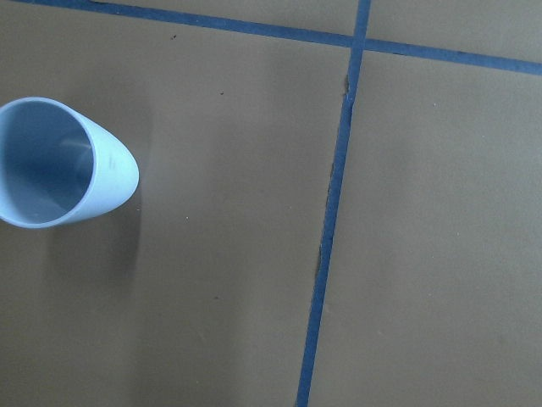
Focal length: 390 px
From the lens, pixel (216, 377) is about 34 centimetres away.
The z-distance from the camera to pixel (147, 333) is 34 centimetres.
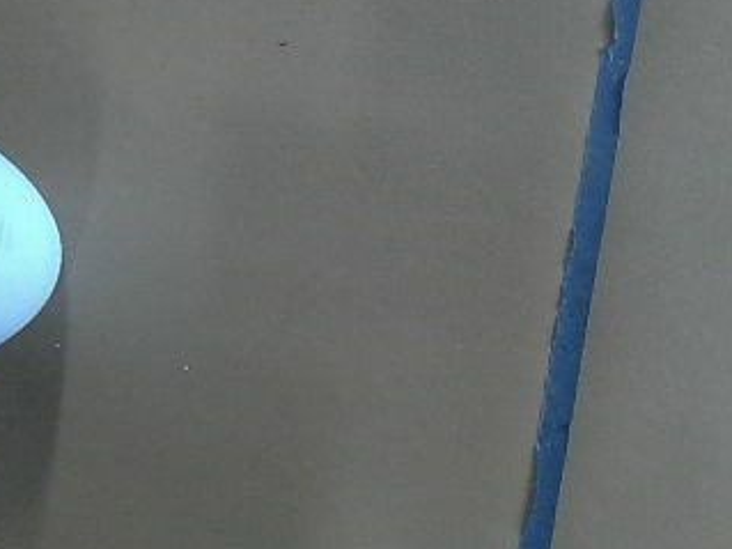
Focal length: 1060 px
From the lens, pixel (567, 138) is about 35 centimetres away.
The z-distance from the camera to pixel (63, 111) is 35 centimetres.
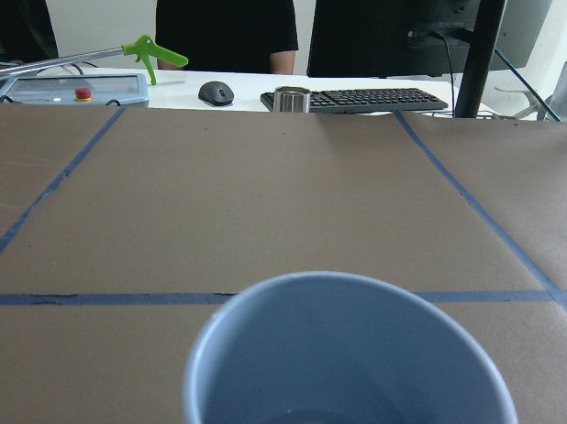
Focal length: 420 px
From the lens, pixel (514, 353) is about 25 centimetres away.
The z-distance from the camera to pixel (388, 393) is 15 centimetres.
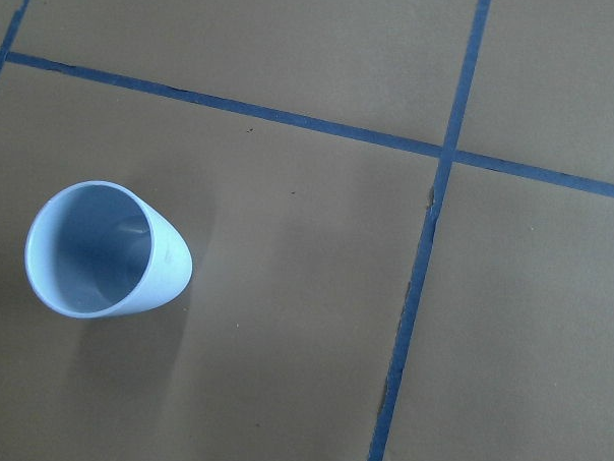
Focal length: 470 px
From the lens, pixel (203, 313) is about 36 centimetres away.
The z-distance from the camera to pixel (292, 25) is 40 centimetres.
